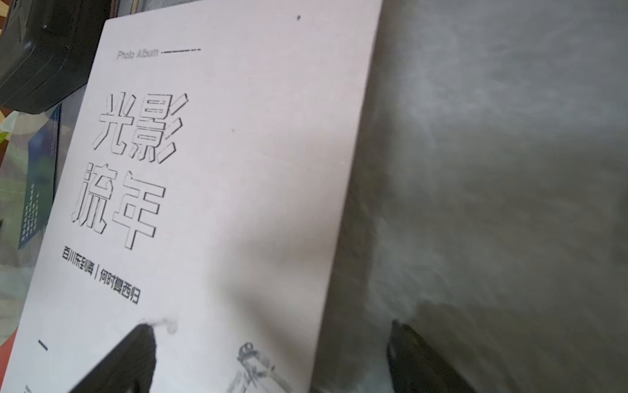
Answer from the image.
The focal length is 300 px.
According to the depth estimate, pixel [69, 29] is 10 in from the camera.
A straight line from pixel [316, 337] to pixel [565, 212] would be 3 in long.
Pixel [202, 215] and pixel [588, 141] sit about 5 in from each other.
